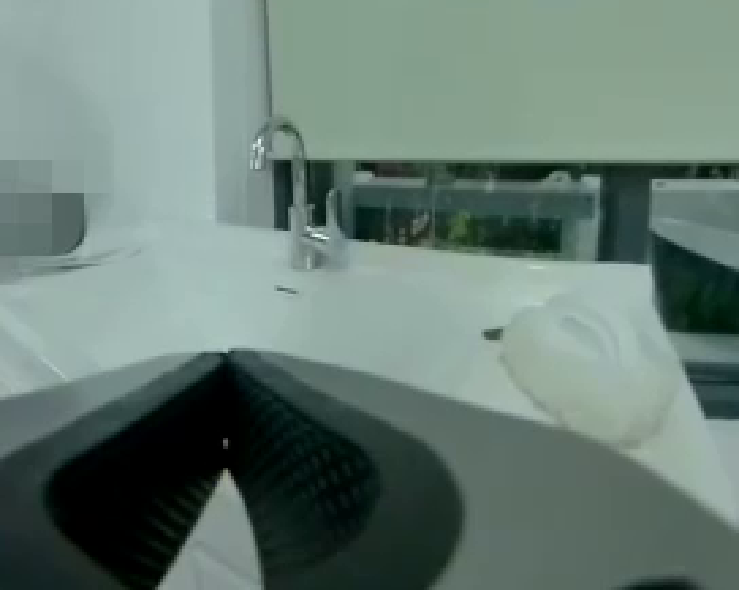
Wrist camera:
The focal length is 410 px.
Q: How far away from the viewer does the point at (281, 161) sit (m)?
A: 1.012 m.
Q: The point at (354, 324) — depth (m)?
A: Its depth is about 0.585 m.
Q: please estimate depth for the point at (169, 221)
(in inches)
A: Approximately 35.3 in.
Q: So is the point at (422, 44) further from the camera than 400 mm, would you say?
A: yes
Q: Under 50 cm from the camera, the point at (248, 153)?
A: no
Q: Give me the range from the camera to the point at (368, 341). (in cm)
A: Estimated at 55.0 cm.
